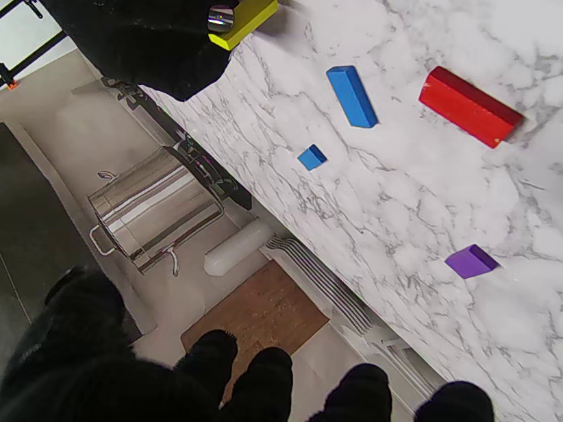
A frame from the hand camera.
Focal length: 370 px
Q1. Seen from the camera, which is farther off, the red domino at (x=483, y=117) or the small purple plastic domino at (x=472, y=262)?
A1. small purple plastic domino

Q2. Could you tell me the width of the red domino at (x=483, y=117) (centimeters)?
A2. 1.8

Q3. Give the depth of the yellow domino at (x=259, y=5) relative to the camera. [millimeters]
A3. 232

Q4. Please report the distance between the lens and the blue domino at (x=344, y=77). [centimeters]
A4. 23.0

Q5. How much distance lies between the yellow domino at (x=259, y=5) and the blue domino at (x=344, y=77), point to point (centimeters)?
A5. 6.9

